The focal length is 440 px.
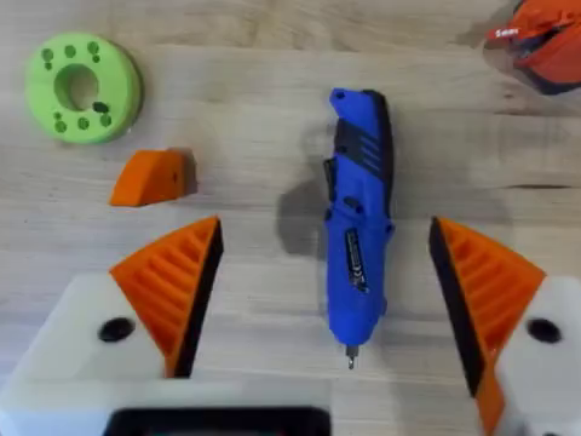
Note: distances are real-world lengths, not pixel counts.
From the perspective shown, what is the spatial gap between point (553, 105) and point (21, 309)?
495 millimetres

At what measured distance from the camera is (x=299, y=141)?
1.223 feet

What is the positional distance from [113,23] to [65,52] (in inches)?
1.76

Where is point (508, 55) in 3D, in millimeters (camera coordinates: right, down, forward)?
(177, -132, 344)

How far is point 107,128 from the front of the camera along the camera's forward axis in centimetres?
36.9

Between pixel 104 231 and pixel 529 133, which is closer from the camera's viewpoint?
pixel 529 133

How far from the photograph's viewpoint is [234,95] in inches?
14.72

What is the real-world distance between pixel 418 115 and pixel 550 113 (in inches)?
4.23

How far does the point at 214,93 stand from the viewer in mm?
376

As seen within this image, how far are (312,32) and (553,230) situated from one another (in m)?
0.26

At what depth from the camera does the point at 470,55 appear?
348mm

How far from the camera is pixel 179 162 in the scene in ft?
1.21

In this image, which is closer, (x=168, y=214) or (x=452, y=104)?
(x=452, y=104)

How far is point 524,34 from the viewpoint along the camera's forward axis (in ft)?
0.95

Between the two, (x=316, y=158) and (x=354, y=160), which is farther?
(x=316, y=158)

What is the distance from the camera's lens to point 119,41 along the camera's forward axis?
0.38m

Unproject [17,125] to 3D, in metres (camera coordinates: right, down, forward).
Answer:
(-0.234, -0.080, 0.399)
